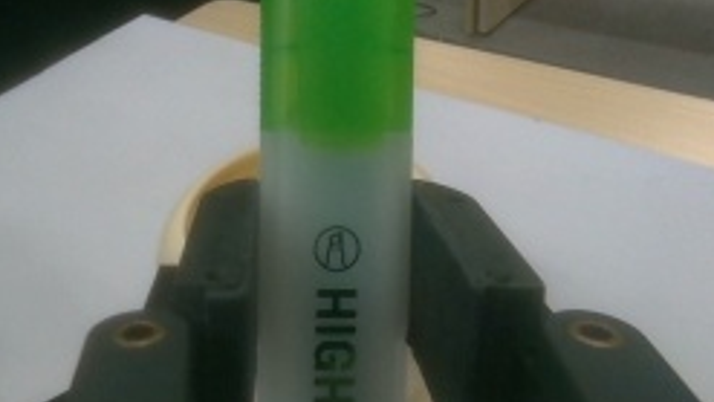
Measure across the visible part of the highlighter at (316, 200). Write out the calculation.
Actual size ≈ 2.0 cm
Edges: (262, 200), (409, 202)
Apparent size = √((409 - 262)² + (202 - 200)²) = 147 px
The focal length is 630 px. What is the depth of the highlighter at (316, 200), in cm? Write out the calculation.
Distance = focal length · actual size / apparent size = 630 · 2.0 / 147 = 8.6 cm
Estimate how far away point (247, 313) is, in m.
0.07
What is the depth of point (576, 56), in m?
1.66
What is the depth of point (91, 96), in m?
0.50
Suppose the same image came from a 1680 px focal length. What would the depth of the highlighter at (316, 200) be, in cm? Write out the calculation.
Distance = focal length · actual size / apparent size = 1680 · 2.0 / 147 = 22.9 cm
